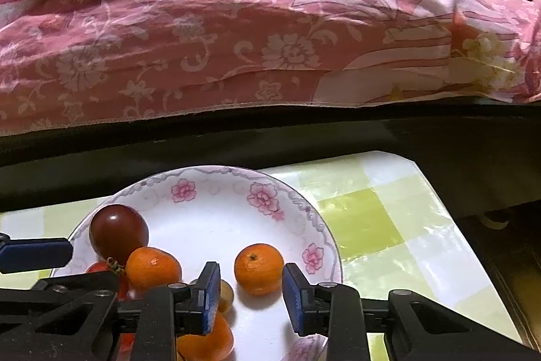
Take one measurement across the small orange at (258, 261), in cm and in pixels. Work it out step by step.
True size ≈ 3.0 cm
Opposite edges: (258, 244), (258, 294)
Size in the image = 294 - 244 = 50 px
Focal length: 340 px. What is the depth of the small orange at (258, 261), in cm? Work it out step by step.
Depth = focal length × true size / size in the image = 340 × 3.0 / 50 = 20.4 cm
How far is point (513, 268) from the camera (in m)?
0.505
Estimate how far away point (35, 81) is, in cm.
23.1
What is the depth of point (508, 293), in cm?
47.0
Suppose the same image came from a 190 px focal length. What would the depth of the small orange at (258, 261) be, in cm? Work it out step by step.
Depth = focal length × true size / size in the image = 190 × 3.0 / 50 = 11.4 cm
